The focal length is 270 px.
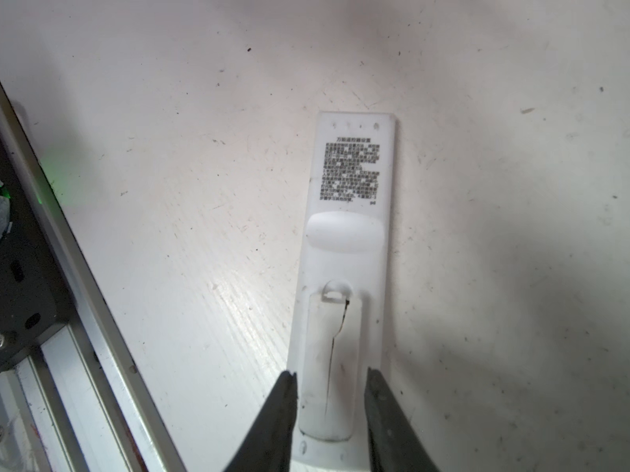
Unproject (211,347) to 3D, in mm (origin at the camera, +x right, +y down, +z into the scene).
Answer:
(-61, 62, 164)

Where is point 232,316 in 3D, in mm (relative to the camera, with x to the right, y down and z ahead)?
(-49, 45, 165)

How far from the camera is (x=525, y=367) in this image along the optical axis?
0.442 ft

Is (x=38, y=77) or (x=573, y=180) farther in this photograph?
(x=38, y=77)

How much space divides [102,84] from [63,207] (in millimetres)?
94

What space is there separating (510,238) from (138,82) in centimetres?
27.9

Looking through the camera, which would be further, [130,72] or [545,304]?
[130,72]

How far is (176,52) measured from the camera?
210 millimetres

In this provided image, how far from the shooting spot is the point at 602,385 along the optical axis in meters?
0.127

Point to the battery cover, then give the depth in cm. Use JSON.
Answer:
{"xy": [318, 347], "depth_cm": 13.5}

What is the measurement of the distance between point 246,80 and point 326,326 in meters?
0.168

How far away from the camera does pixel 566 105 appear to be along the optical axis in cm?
15.4

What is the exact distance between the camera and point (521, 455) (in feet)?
0.422

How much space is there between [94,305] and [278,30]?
8.69 inches

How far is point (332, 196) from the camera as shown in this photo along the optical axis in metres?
0.148

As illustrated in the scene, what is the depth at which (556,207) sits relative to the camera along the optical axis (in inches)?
5.71

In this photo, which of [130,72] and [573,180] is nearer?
[573,180]

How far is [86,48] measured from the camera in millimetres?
227
